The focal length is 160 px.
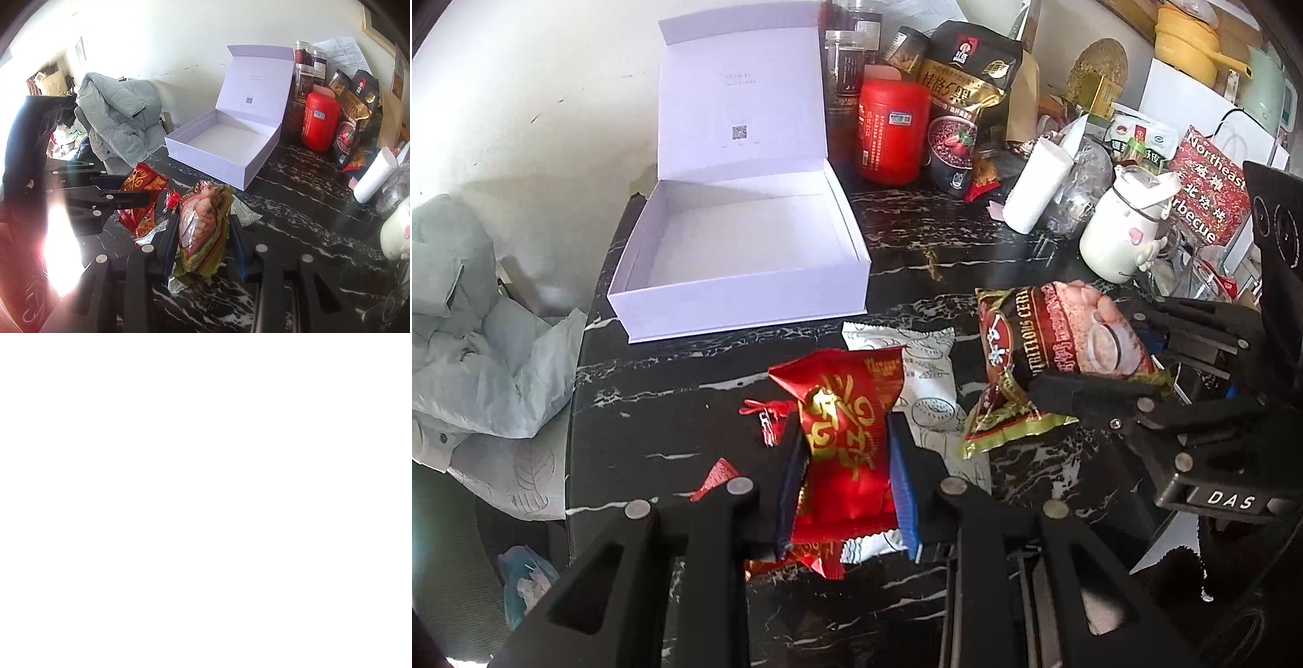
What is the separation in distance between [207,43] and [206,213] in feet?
2.486

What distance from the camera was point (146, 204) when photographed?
0.165 meters

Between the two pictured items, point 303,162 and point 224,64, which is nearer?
point 303,162

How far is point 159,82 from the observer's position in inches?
32.34

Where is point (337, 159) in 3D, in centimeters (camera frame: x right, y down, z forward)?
(36.3, -4.9, 30.9)

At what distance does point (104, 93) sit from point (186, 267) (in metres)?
0.933

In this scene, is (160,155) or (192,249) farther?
(160,155)

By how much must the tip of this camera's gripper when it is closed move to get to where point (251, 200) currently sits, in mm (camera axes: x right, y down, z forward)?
(89, 7, 153)

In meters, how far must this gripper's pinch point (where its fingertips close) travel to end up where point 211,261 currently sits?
0.047

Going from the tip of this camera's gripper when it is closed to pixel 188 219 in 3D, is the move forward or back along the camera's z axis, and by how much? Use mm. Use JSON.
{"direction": "back", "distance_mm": 37}

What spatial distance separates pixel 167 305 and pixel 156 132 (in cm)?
94.0

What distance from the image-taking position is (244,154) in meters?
0.380

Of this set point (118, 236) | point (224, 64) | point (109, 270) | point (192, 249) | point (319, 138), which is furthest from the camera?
point (224, 64)

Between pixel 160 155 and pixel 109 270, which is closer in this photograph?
pixel 109 270

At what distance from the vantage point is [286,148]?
387 millimetres

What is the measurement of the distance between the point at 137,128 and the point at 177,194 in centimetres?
71.6

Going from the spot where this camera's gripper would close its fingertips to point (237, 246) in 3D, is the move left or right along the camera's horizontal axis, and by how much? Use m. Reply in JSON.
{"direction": "right", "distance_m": 0.018}

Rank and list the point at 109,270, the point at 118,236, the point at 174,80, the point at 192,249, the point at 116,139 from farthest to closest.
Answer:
1. the point at 174,80
2. the point at 116,139
3. the point at 118,236
4. the point at 192,249
5. the point at 109,270

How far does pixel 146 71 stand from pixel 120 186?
98.5 centimetres

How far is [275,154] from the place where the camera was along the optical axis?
372mm

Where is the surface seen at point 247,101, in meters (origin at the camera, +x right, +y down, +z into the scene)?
(0.134, -0.228, 0.422)

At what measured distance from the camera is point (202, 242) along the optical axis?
8.3cm

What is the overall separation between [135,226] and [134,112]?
0.749 metres

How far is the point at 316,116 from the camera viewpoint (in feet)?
0.997

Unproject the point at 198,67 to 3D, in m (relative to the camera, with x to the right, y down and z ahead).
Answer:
(-0.026, -0.538, 0.633)

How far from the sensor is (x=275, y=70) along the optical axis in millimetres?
361

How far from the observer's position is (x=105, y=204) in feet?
0.380
